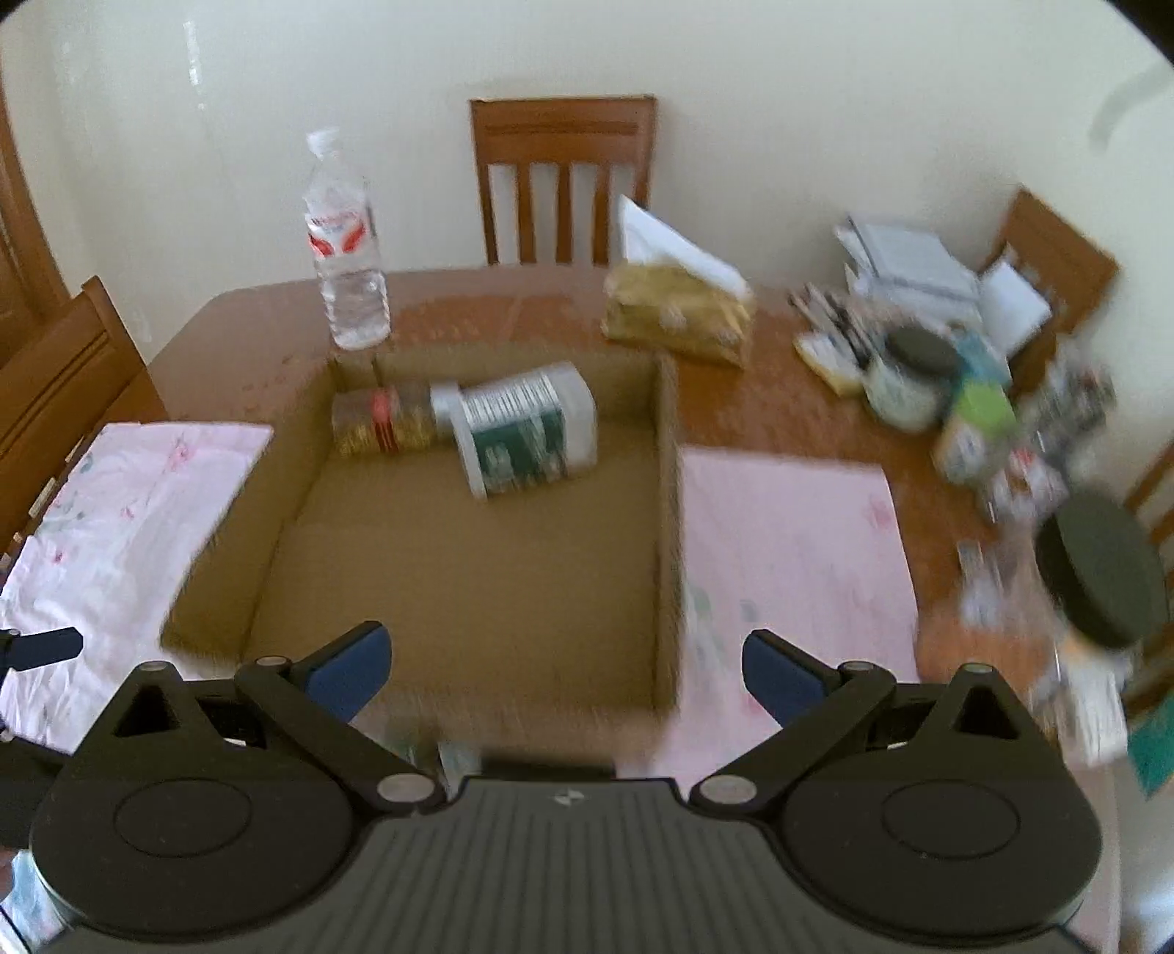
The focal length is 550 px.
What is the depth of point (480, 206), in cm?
104.6
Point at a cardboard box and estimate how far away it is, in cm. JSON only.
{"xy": [532, 610], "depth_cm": 29.8}
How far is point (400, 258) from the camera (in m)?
1.244
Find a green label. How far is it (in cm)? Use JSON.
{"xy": [515, 422], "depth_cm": 31.2}
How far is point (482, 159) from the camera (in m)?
0.978
